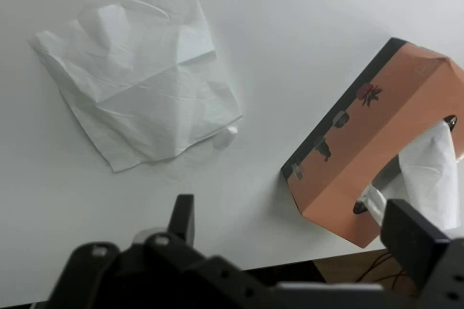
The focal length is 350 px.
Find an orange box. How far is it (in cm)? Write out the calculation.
Location: (412, 90)
Endpoints: (318, 224), (458, 66)
Size in pixels = √((458 − 318)² + (224 − 66)²) = 211 px
Real size ≈ 23.2 cm
Depth = focal length × real size / size in pixels = 350 × 23.2 / 211 = 38.5 cm
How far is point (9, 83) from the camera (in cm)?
45.7
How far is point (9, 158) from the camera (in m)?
0.509
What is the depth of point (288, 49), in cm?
46.5
